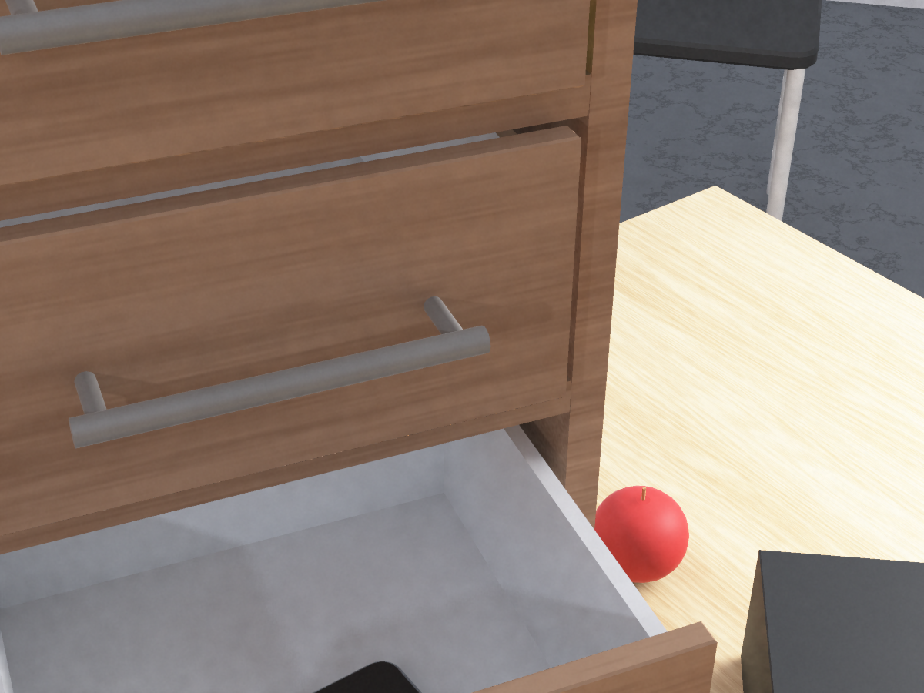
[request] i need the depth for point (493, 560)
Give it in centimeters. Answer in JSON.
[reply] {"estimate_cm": 74}
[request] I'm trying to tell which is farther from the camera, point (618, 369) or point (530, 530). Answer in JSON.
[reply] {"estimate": "point (618, 369)"}
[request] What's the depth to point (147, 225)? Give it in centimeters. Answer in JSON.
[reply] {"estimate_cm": 50}
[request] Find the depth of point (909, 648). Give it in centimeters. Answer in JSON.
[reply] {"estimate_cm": 80}
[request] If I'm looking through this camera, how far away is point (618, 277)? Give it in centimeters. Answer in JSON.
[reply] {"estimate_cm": 130}
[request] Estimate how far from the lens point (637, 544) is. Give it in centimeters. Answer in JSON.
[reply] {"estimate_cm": 94}
